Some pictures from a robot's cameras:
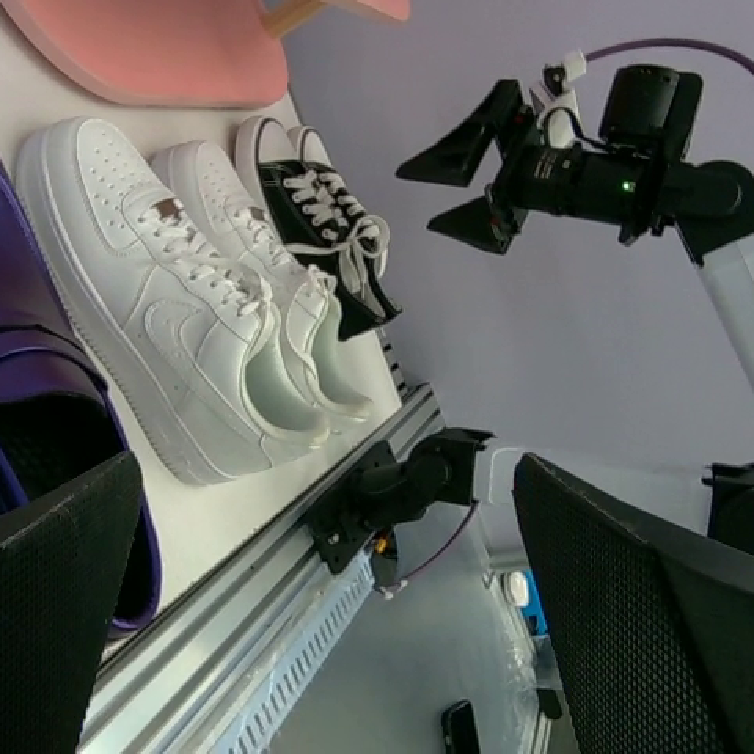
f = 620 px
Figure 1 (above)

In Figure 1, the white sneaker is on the left.
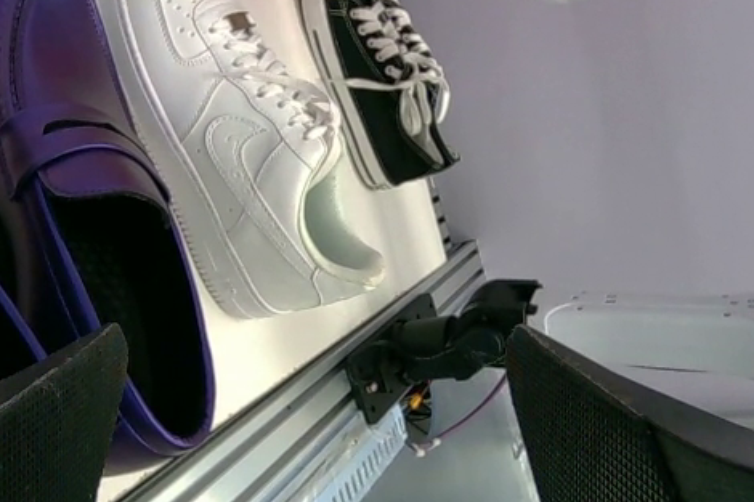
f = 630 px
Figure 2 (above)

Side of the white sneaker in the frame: left.
